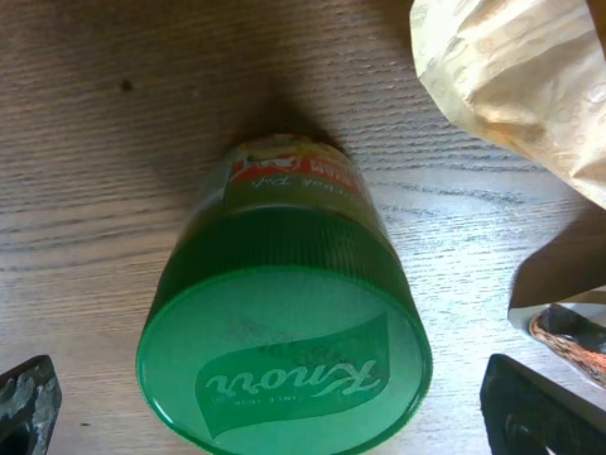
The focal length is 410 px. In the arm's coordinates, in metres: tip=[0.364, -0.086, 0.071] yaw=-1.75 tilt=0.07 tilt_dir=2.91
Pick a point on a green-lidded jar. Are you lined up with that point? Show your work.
Green-lidded jar: at (283, 362)
Spot straight below the gripper: (272, 377)
Offset right in the image ≈ 0.003 m
Offset up in the image ≈ 0.008 m
Image right, in the arm's axes = (cos(yaw), sin(yaw)) = (cos(-1.75), sin(-1.75)) = (-0.178, -0.984)
Image up, in the arm's axes = (-sin(yaw), cos(yaw)) = (0.984, -0.178)
Move = offset right · image right + offset up · image up = 0.003 · (-0.178, -0.984) + 0.008 · (0.984, -0.178) = (0.007, -0.004) m
Target = tip + move = (0.364, -0.086) + (0.007, -0.004) = (0.371, -0.090) m
Distance to move = √(0.007² + (-0.004)²) = 0.008 m
Lined up (within 0.02 m)? 0.008 < 0.02, so yes
